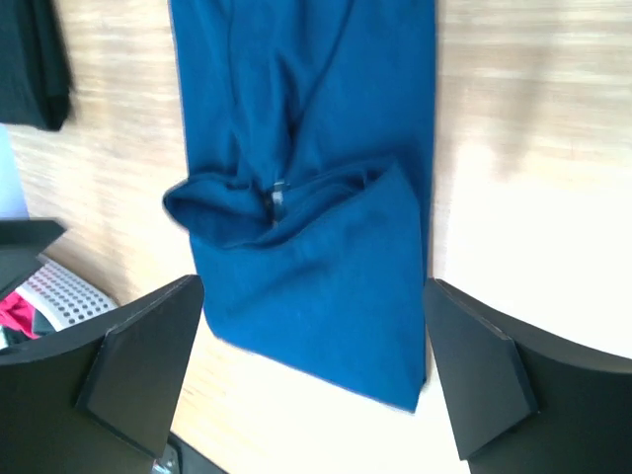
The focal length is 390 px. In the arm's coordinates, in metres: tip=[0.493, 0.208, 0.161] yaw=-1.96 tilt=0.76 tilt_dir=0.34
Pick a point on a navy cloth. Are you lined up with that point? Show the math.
Navy cloth: at (301, 204)
Going straight down, the gripper lands at: (413, 214)
Gap right in the image: about -0.082 m
Gap up in the image: about -0.005 m (as if seen from straight overhead; perspective puts the point's pixel above the landing spot)
Image right, in the arm's axes = (cos(yaw), sin(yaw)) = (cos(-1.96), sin(-1.96)) = (-0.379, -0.925)
Image up, in the arm's axes = (-sin(yaw), cos(yaw)) = (0.925, -0.379)
Move = gap right * image right + gap up * image up = -0.082 * (-0.379, -0.925) + (-0.005) * (0.925, -0.379) = (0.026, 0.078) m
Goal = tip + move = (0.493, 0.208) + (0.026, 0.078) = (0.519, 0.286) m
Length of the move = sqrt(0.026^2 + 0.078^2) = 0.082 m
Lined up (within 0.02 m)? 0.082 >= 0.02, so no
